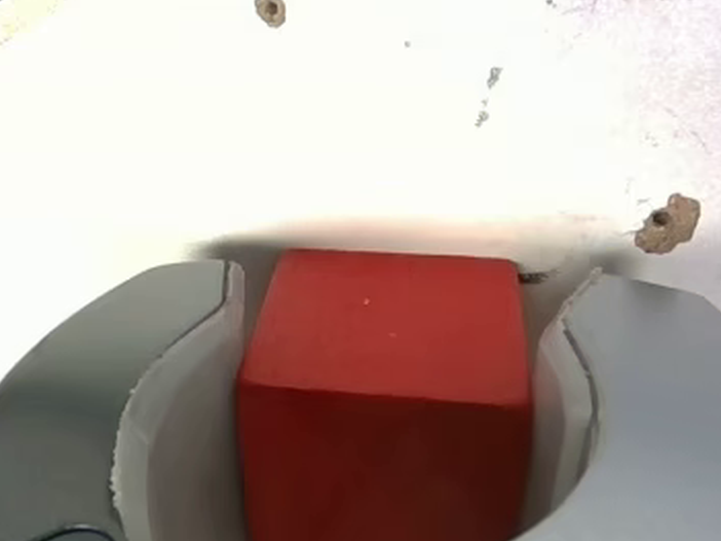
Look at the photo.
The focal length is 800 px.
If I'm looking through this camera, how far away is the spot at pixel [689, 282]? -> ~5.5 inches.
Camera-wise, the spot at pixel [403, 167] or the red cube at [389, 408], which is closer? -> The red cube at [389, 408].
the depth at the spot at pixel [19, 25]? -> ~5.0 inches.
Distance from camera: which is greater, the spot at pixel [333, 223] or the spot at pixel [489, 400]? -> The spot at pixel [333, 223].
If I drew a straight line from the spot at pixel [489, 400] to the red cube at [389, 408], how long would it be? -> ~0.5 inches.
What's the depth to the spot at pixel [346, 208]? -> ~5.4 inches.
Depth of the spot at pixel [218, 1] from the viewer? -> ~4.8 inches.
